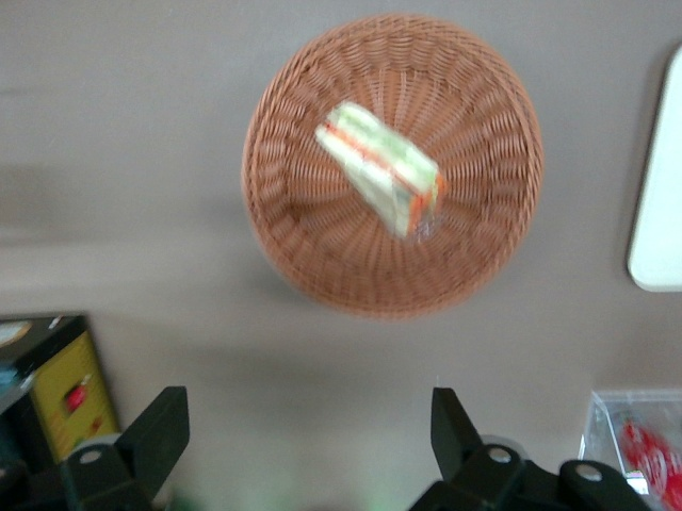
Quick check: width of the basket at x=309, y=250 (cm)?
28.7 cm
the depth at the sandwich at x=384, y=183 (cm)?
35.1 cm
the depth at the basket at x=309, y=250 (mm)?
465 mm
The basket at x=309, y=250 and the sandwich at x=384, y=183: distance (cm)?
14.6 cm
